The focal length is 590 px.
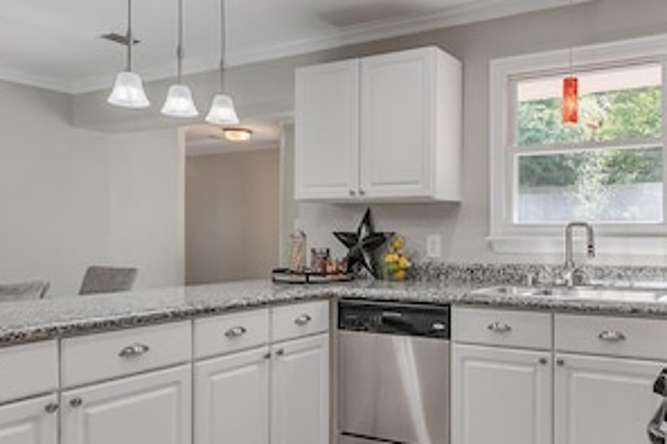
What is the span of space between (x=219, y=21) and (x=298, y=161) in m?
0.99

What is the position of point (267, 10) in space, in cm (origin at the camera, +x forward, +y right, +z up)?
(348, -33, 119)

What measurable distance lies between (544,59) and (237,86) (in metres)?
2.24

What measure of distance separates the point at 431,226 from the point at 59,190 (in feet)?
11.5

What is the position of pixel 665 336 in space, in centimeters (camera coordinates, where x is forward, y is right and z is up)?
(190, 120, -42)

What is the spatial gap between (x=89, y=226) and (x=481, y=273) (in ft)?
12.4

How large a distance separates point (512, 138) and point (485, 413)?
1475 millimetres

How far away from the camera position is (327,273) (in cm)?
335

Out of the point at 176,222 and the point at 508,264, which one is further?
the point at 176,222

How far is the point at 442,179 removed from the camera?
3.08m

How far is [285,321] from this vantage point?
8.76 feet

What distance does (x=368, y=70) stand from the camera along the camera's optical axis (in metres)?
3.26

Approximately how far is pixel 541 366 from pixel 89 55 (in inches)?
157

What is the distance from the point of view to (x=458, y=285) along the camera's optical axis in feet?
10.2

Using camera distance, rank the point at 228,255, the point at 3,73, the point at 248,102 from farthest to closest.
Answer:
1. the point at 228,255
2. the point at 3,73
3. the point at 248,102

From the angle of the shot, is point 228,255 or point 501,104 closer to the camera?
point 501,104

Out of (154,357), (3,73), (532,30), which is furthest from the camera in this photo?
(3,73)

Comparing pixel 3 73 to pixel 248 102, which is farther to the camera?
pixel 3 73

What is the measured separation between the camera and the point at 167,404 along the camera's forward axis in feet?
7.19

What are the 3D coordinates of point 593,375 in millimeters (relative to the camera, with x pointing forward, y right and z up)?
(2064, 996, -585)

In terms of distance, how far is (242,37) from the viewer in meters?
3.99

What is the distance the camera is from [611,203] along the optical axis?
2.73m

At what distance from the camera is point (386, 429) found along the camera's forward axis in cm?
272
